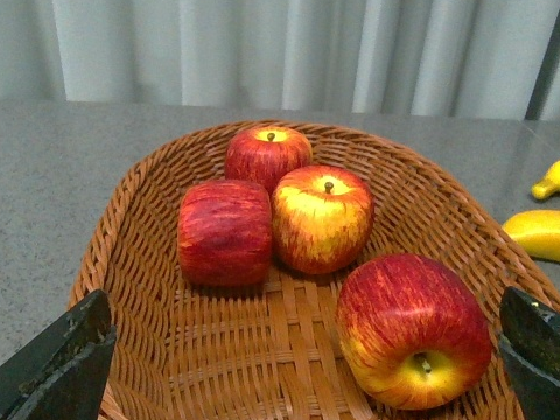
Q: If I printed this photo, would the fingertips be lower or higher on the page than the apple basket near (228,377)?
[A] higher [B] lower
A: [A] higher
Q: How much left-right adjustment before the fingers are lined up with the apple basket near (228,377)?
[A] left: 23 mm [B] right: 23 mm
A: [A] left: 23 mm
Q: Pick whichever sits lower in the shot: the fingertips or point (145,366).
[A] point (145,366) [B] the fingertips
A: [A] point (145,366)
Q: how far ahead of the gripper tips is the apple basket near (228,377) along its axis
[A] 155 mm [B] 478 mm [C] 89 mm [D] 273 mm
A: [C] 89 mm
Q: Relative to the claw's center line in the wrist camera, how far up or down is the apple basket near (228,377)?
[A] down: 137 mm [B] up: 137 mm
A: [A] down: 137 mm
